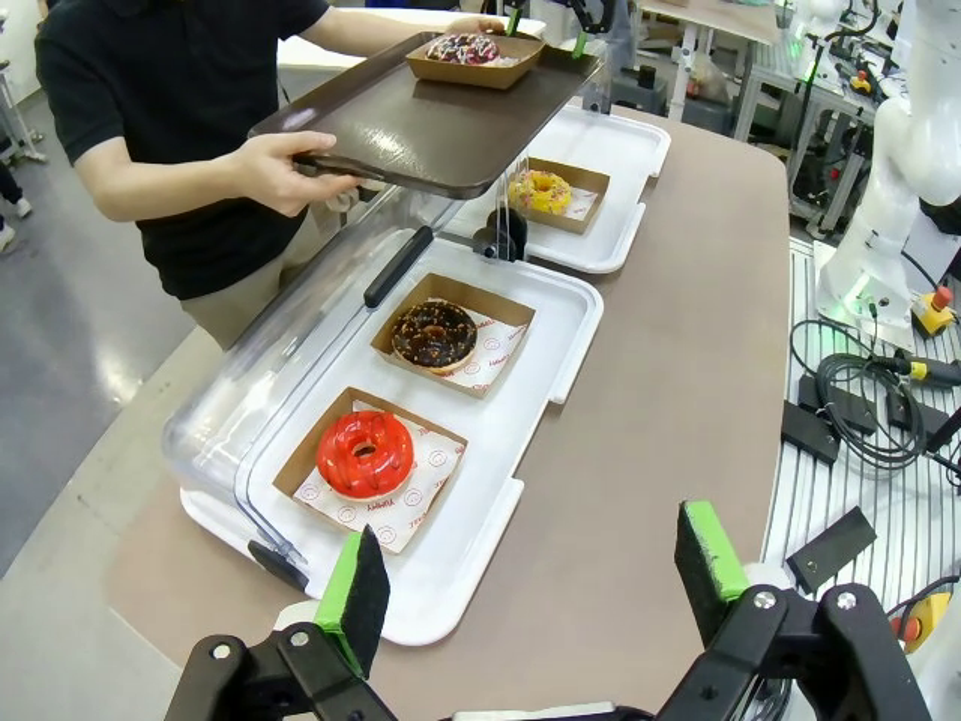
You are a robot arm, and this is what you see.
Reply with right or left: which side of the white tray @ (x=622, y=149) is the dark serving tray @ (x=442, y=138) on in the image? -> Left.
The red donut @ (x=365, y=451) is where the white tray @ (x=622, y=149) has to end up. Which way does it move, left or right? -> Left.
Check this for me: is the red donut @ (x=365, y=451) narrower than 0.2 metres? Write 1 for yes and 0 for no. -> 1
In this photo, with respect to the white tray @ (x=622, y=149), does the chocolate donut @ (x=436, y=334) appear left or right? -> Left.
Suppose the fingers open to 0.064 metres. Is the chocolate donut @ (x=436, y=334) too wide to slip between them? Write 1 for yes and 0 for no. -> 1
